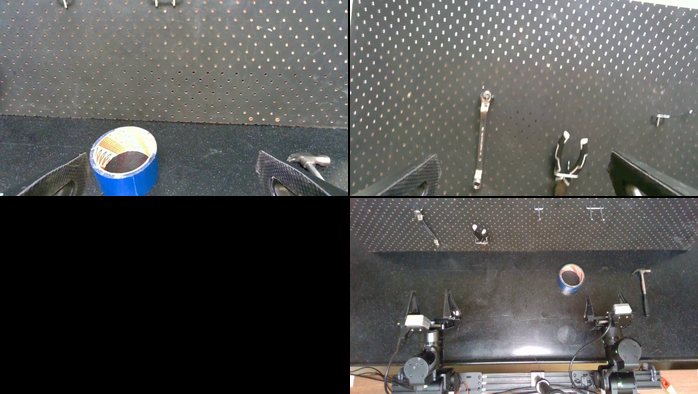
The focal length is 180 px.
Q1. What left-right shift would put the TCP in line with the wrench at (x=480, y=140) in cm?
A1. left: 9.1 centimeters

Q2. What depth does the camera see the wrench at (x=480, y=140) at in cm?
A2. 34.8 centimeters

